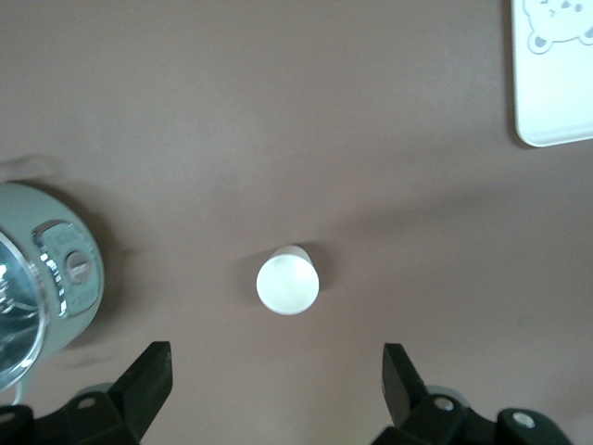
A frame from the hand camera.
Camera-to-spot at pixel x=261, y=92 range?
around 474 mm
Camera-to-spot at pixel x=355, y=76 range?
around 469 mm
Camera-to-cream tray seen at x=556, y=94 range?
around 465 mm
